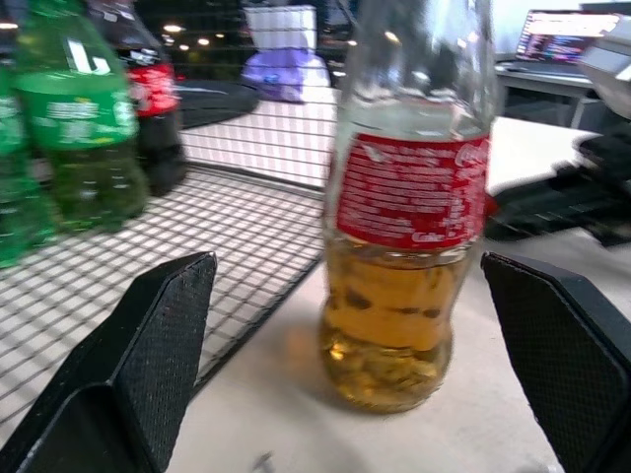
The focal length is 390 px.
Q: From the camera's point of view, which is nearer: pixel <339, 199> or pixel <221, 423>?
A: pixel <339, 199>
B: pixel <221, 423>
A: A: pixel <339, 199>
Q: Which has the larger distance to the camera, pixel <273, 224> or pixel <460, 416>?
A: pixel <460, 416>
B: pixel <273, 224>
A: B: pixel <273, 224>
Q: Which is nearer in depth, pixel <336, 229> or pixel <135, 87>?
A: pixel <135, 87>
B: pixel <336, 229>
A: B: pixel <336, 229>
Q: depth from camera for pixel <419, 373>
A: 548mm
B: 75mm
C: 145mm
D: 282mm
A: C: 145mm
